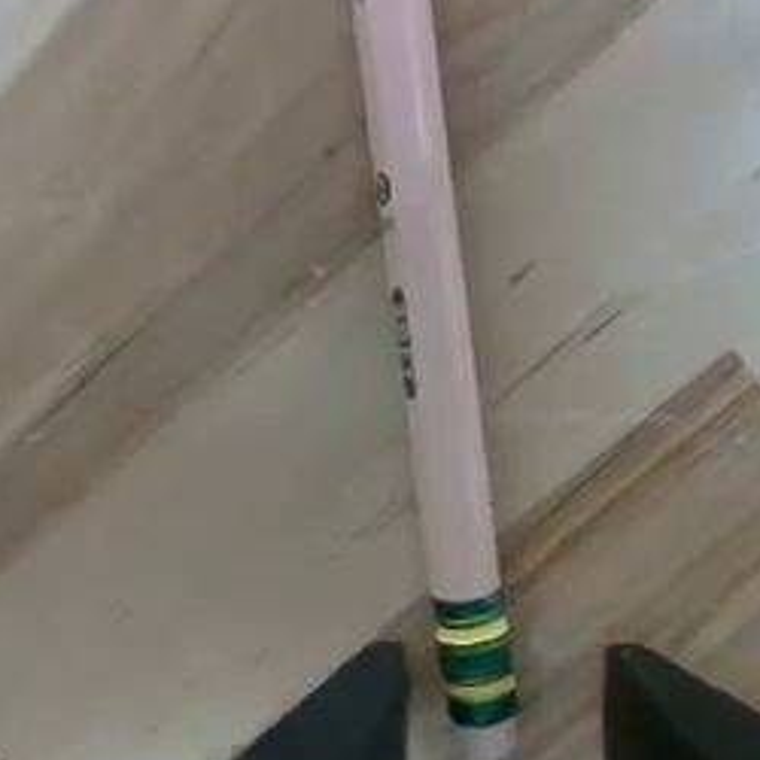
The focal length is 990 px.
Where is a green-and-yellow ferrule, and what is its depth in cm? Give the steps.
Pixel: (469, 621)
Edge pixels: (468, 602), (484, 725)
Size in pixels = sqrt((484 - 468)^2 + (725 - 602)^2) = 124 px
Physical size: about 1.4 cm
Depth = focal length * physical size / size in pixels = 990 * 1.4 / 124 = 11.2 cm
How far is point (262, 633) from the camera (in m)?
0.109
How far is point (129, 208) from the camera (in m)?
0.098
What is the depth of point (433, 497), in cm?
10.4
